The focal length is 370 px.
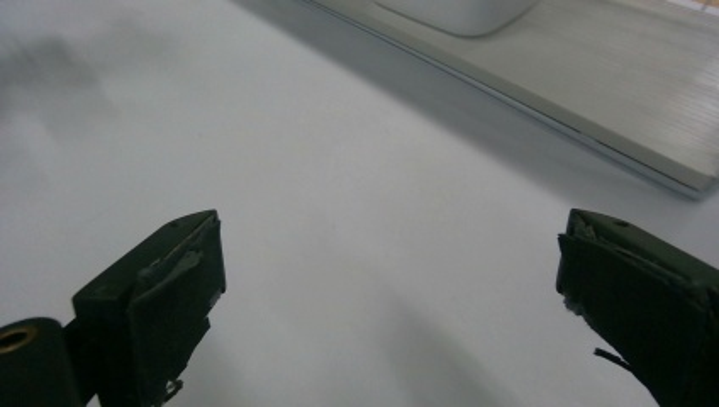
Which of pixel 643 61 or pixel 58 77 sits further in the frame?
pixel 58 77

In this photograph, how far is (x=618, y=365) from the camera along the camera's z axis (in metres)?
0.142

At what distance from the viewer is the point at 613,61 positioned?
228mm

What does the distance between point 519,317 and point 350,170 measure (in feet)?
0.372

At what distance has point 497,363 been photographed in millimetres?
145

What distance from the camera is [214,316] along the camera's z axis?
0.539 feet

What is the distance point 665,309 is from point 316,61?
260 millimetres

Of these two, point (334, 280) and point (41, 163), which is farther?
point (41, 163)

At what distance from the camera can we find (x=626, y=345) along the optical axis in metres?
0.073

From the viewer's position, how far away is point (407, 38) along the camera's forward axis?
0.263 metres

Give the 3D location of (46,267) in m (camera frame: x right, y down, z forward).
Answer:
(-0.157, 0.032, 0.184)

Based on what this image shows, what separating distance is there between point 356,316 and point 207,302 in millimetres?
91

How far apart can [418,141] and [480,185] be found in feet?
0.152

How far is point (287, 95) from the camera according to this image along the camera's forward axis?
25.4cm

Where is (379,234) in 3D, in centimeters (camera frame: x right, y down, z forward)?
(1.0, 1.6, 18.4)

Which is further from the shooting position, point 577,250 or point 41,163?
point 41,163

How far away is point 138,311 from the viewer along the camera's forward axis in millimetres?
60
